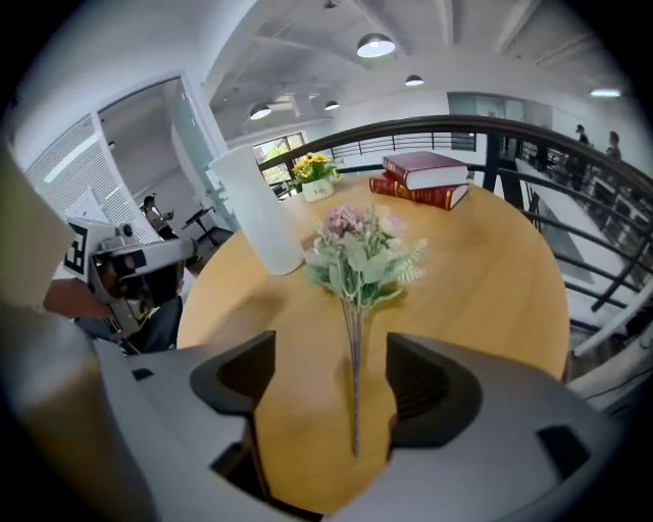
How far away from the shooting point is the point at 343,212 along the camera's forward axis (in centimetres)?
19.5

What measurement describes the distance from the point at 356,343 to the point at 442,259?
19.1 centimetres

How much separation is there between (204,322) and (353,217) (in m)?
0.36

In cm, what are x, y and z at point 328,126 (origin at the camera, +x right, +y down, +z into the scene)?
(2.9, -509.9, 478.2)

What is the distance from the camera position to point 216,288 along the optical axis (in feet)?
1.14

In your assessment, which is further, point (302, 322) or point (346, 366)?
point (302, 322)

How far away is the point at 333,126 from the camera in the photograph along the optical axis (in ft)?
15.43

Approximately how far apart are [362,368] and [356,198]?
1.565ft

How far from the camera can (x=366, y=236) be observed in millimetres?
186

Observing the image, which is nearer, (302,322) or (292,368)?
(292,368)

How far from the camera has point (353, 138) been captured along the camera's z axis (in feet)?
2.24

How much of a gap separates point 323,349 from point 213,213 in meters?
3.94

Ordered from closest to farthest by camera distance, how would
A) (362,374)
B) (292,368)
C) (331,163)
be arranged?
(362,374)
(292,368)
(331,163)

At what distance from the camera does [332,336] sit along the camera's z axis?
184 mm

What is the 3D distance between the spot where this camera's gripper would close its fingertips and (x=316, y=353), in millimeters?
90

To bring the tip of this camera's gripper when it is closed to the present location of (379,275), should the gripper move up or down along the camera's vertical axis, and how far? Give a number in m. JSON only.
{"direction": "up", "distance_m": 0.036}

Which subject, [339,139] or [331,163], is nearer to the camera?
[331,163]

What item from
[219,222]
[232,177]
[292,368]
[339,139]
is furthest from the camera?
[219,222]

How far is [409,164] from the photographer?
1.096 feet

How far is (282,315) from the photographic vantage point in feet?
0.76

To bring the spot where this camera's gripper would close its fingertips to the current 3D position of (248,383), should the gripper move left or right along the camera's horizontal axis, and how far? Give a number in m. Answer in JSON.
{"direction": "left", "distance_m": 0.029}

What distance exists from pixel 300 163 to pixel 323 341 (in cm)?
58.8

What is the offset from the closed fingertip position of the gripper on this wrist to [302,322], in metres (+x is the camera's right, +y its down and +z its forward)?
(-0.029, 0.036, 0.106)

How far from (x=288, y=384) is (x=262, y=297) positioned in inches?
6.50

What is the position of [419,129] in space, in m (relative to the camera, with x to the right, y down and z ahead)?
(0.409, -0.579, 0.498)

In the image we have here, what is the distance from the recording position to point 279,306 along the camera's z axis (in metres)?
0.25

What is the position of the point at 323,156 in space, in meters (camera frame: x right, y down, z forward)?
(-0.012, -0.378, 0.496)
